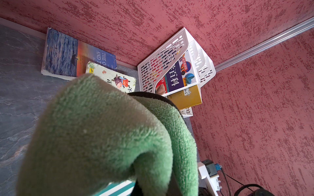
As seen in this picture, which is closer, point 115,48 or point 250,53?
point 115,48

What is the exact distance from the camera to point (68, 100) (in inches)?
2.22

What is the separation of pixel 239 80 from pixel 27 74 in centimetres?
94.7

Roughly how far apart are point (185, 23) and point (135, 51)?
0.738 ft

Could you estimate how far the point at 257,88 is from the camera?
63.8cm

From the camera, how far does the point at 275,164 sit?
0.569 m

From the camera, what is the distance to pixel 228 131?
0.712 m

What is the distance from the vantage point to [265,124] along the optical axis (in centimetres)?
60.4

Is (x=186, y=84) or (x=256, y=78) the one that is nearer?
(x=186, y=84)

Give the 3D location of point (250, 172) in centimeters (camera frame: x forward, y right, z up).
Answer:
(63.1, 54.1, -40.5)

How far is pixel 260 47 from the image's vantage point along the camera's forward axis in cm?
62.3

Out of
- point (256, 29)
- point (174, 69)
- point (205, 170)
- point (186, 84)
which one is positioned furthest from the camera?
point (256, 29)

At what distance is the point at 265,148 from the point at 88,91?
0.872m

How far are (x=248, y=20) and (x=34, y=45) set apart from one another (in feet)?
2.379

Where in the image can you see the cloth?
[102,132]

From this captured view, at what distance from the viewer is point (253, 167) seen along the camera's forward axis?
622 millimetres

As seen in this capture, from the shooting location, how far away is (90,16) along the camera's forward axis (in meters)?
0.315

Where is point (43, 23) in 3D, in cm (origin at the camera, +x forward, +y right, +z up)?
(31.0, -31.7, 19.5)
